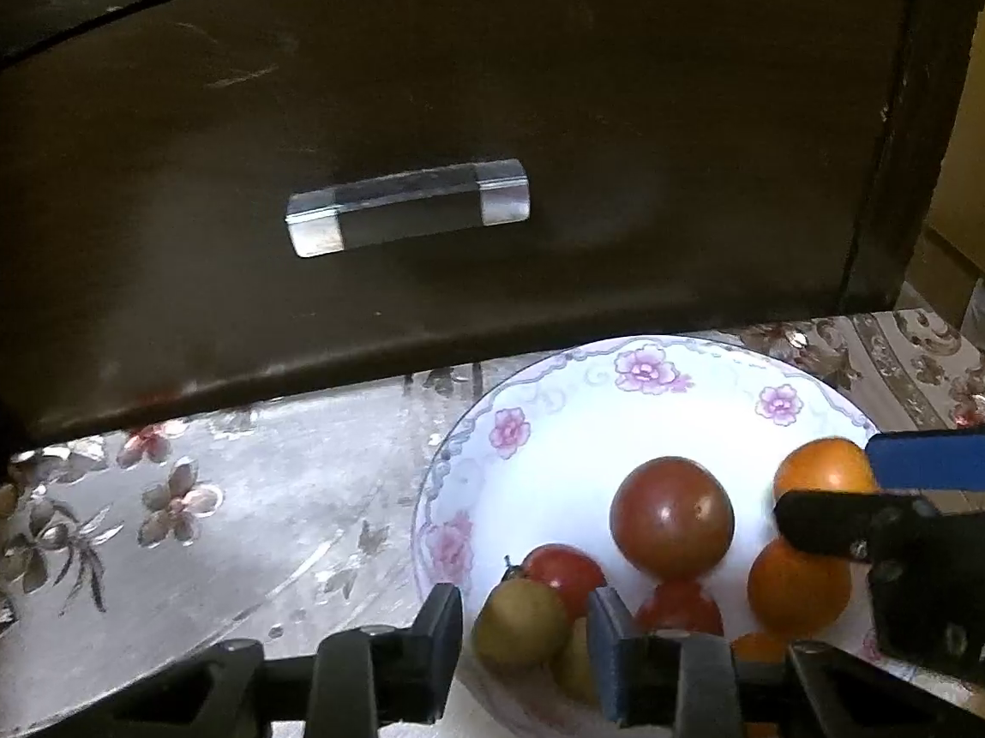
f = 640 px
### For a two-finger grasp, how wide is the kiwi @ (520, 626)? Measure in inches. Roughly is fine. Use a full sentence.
A grasp on the kiwi @ (520, 626) requires a jaw opening of about 1 in.

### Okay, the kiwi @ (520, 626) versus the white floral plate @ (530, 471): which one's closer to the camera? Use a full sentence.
For the kiwi @ (520, 626) versus the white floral plate @ (530, 471), closer to the camera is the kiwi.

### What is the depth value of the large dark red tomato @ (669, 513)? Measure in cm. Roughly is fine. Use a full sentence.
The estimated depth of the large dark red tomato @ (669, 513) from the camera is 20 cm.

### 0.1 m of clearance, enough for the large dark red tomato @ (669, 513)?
Yes

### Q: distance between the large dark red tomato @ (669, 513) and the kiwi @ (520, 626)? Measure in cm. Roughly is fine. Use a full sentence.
The estimated distance from the kiwi @ (520, 626) to the large dark red tomato @ (669, 513) is 6 cm.

